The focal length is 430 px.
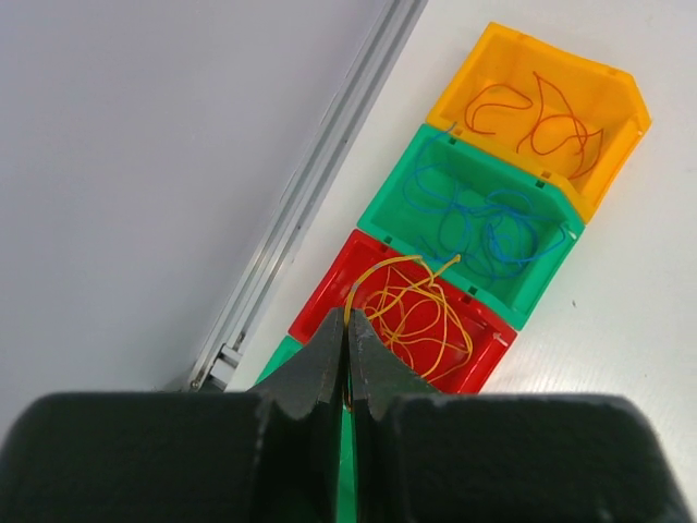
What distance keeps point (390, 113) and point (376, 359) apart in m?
0.470

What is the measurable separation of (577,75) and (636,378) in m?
0.295

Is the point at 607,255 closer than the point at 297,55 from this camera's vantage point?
Yes

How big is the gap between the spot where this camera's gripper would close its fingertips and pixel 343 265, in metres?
0.261

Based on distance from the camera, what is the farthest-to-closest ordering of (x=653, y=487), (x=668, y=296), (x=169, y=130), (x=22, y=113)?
(x=668, y=296), (x=169, y=130), (x=22, y=113), (x=653, y=487)

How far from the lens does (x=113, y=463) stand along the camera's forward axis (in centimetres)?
3.0

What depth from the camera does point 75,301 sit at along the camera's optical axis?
0.366 metres

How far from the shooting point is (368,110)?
1.749 ft

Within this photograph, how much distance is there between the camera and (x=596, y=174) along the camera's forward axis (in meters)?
0.400

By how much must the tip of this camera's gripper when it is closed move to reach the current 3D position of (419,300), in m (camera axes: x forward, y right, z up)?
(0.303, 0.074, -0.017)

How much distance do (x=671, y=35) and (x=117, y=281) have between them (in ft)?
2.034

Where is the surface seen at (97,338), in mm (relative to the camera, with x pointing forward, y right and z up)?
(407, -244, -67)

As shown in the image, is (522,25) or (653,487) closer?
(653,487)

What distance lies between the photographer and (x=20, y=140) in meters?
0.273

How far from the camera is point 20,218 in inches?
11.59

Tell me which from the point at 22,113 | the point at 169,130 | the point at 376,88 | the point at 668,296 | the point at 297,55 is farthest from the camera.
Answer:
the point at 376,88

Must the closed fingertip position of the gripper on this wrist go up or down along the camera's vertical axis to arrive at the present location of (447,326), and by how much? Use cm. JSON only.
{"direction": "down", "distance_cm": 4.2}

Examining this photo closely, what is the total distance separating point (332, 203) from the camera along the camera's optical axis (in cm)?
51.3

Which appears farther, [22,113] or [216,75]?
[216,75]

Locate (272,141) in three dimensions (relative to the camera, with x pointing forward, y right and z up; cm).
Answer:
(50.5, -9.3, 15.0)

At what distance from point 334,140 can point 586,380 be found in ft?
1.290

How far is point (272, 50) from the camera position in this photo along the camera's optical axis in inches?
17.27

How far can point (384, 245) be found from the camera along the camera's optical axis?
0.403 meters

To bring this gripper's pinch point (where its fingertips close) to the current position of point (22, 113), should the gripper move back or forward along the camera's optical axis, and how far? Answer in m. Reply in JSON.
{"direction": "forward", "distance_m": 0.118}

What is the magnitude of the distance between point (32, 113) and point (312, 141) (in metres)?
0.332

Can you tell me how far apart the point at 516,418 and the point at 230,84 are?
1.444 ft

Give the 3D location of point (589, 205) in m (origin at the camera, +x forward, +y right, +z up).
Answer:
(0.400, 0.225, 0.059)
